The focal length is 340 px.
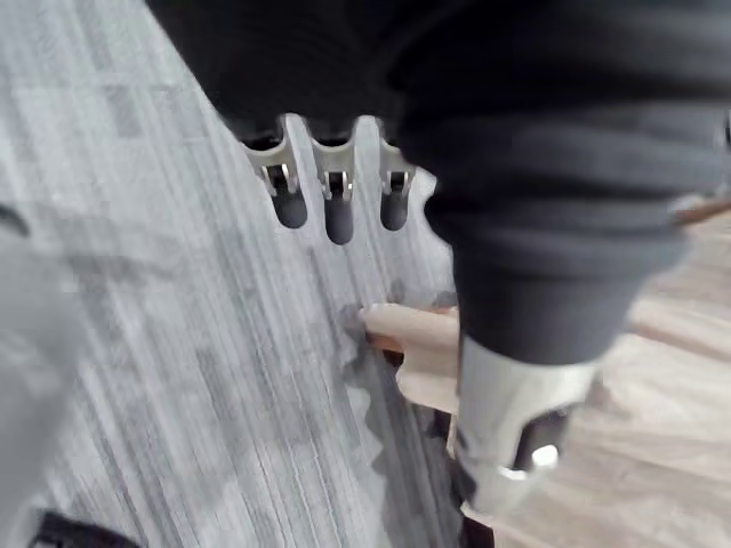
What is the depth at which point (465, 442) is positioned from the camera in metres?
0.079

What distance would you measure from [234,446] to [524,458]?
659mm

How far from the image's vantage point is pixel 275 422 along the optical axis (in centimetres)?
66.2

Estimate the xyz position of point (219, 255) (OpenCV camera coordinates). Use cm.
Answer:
(-26.3, -5.0, 58.5)

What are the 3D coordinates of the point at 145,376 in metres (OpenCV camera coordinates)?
(-0.349, 0.139, 0.527)

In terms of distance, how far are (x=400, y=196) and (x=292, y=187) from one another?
0.048m

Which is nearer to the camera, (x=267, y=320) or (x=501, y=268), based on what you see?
(x=501, y=268)

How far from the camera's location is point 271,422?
0.657 m

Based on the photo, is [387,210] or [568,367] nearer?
[568,367]

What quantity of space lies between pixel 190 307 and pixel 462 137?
0.602 m

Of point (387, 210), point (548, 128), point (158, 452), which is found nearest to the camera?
point (548, 128)

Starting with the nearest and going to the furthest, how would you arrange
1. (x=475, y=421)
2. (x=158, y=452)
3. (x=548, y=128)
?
1. (x=548, y=128)
2. (x=475, y=421)
3. (x=158, y=452)

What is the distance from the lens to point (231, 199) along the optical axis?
59.0 cm

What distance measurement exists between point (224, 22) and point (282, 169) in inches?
3.01

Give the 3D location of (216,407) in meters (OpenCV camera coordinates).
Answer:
(-0.271, 0.209, 0.590)

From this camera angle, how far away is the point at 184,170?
546 mm

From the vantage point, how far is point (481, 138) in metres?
0.049

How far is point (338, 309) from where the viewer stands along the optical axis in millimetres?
718

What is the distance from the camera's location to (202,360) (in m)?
0.575

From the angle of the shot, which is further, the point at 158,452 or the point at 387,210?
the point at 158,452

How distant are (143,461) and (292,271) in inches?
14.92

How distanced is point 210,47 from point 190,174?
556 mm

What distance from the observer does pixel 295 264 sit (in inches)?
25.99
